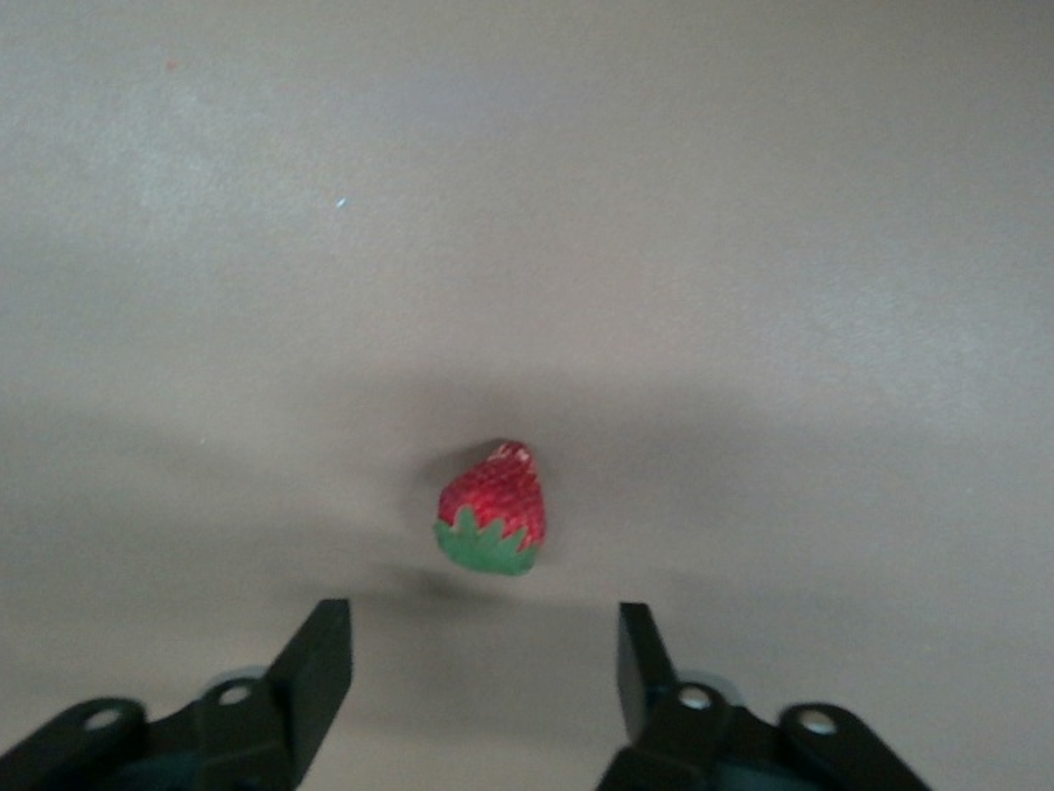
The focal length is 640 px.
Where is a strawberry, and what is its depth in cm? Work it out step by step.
Position in the image: (491, 511)
Endpoints: (489, 455), (489, 572)
Apparent size = 572 - 455 = 117 px
Real size ~ 3.2 cm
Depth = focal length * real size / apparent size = 640 * 3.2 / 117 = 17.5 cm
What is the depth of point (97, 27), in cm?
16.3
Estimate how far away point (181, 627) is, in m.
0.188
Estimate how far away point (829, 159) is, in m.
0.187
